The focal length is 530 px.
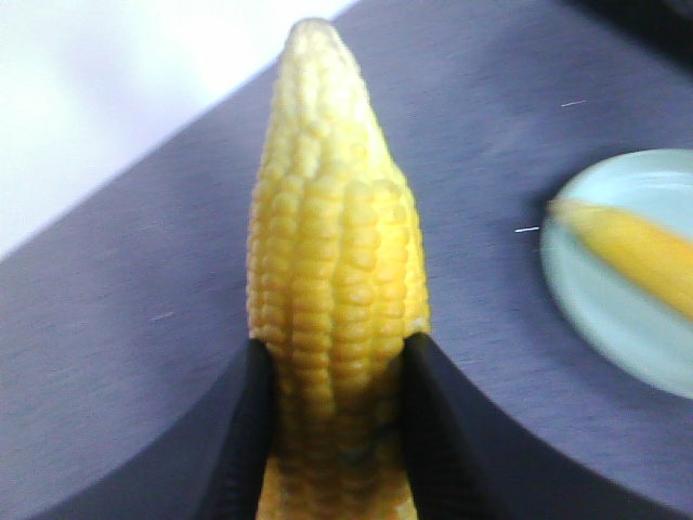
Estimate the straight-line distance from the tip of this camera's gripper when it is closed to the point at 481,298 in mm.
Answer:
327

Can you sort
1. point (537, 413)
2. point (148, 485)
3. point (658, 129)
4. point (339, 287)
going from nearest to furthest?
point (148, 485) → point (339, 287) → point (537, 413) → point (658, 129)

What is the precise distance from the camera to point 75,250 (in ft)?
1.653

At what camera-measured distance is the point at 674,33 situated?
0.510 m

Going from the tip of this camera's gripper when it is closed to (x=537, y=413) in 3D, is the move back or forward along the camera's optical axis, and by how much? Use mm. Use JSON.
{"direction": "forward", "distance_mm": 264}

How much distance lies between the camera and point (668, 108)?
478mm

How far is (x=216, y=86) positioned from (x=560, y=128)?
0.321 m

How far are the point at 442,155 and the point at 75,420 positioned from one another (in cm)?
38.0

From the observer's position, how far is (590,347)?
1.303 feet

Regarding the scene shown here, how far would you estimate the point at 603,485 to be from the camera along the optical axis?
6.5 centimetres

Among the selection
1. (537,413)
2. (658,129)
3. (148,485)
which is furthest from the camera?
(658,129)

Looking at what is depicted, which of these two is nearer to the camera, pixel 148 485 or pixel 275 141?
pixel 148 485

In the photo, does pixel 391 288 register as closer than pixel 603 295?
Yes

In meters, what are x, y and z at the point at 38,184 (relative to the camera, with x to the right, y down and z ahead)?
(-0.260, -0.040, 0.478)

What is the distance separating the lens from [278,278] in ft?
0.347

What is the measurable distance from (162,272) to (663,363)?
0.394 m

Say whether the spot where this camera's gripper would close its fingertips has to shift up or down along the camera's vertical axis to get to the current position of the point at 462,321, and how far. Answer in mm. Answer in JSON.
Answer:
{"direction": "down", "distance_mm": 40}

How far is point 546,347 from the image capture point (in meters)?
0.402

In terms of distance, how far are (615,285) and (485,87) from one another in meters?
0.219

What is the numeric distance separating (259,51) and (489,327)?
33.3 centimetres

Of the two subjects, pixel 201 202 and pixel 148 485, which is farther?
pixel 201 202

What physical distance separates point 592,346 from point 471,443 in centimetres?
36.9

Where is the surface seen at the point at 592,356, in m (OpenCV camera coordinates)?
(0.187, 0.092, 0.394)

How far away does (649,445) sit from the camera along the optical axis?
366 millimetres

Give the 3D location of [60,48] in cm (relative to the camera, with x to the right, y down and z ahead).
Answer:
(-20.2, -13.4, 40.3)

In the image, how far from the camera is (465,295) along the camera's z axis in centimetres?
42.9

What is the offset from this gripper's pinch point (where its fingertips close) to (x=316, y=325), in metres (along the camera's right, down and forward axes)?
(-0.004, -0.012, -0.018)
